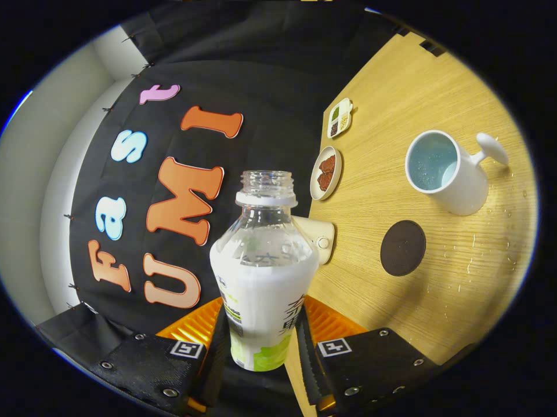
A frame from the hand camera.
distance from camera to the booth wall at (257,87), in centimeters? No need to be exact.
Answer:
Looks like 82 cm.
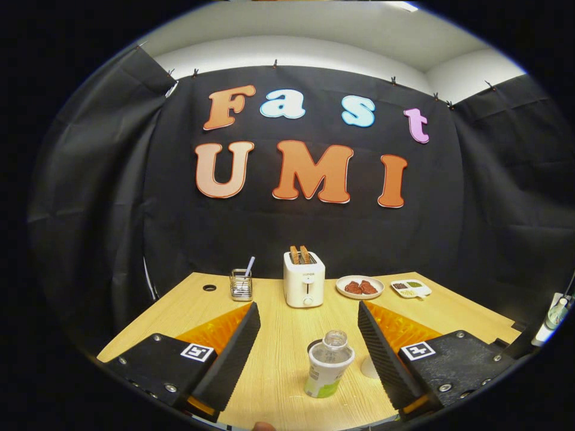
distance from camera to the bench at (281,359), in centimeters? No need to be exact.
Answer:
Looks like 31 cm.
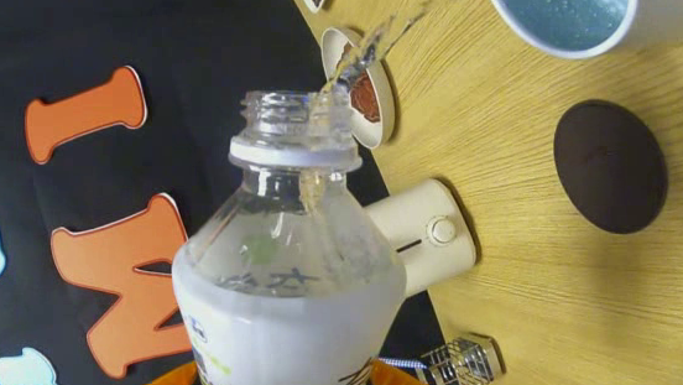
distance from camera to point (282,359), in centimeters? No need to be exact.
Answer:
Looks like 8 cm.
